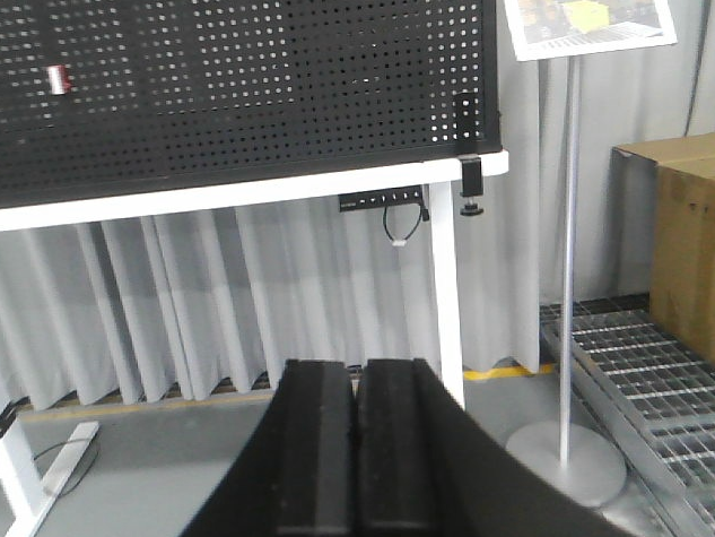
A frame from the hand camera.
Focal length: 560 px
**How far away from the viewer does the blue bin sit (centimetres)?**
I don't see the blue bin anywhere in the frame.

**ok so the spot at pixel column 491, row 164 and the spot at pixel column 502, row 424, which one is further away from the camera in this shot**
The spot at pixel column 502, row 424, by depth.

